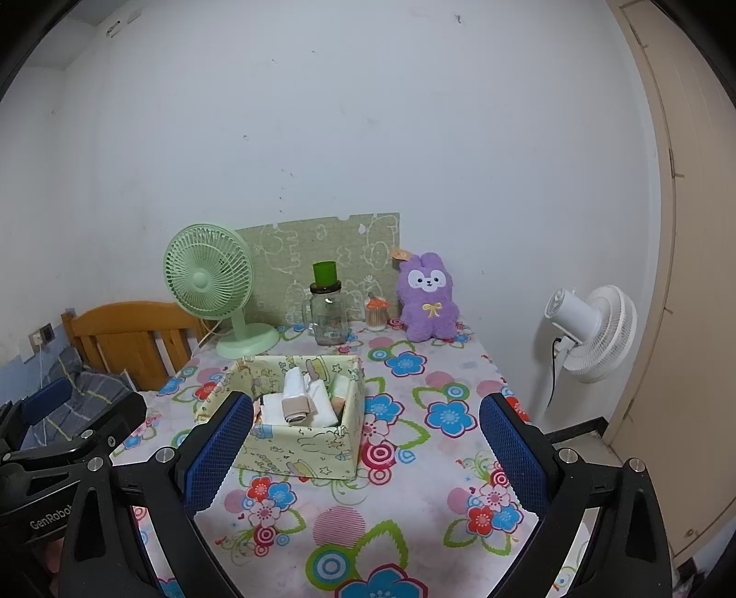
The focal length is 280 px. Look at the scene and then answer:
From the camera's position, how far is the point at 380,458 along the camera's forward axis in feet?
1.119

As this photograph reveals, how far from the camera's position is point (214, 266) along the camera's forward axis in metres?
0.497

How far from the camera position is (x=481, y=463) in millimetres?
310

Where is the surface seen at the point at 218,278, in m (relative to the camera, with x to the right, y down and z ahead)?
(-0.293, -0.074, 0.507)

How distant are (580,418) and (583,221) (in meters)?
0.901

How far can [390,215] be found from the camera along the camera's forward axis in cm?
67.9

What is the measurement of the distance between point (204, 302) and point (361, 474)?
0.453 m

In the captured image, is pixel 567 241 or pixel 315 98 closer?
pixel 315 98

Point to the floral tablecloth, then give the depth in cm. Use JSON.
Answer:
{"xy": [359, 519], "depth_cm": 25.7}

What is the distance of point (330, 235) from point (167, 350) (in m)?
0.686

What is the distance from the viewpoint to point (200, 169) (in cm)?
61.6

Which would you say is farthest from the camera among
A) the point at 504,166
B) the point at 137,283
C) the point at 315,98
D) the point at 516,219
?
the point at 137,283

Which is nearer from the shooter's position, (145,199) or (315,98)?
(315,98)

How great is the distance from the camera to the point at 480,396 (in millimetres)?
436

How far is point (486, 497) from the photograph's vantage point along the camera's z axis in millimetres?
261

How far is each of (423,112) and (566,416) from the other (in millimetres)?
1280

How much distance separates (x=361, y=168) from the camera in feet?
2.080

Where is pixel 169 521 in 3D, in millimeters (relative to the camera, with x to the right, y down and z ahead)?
(-46, 48, 41)
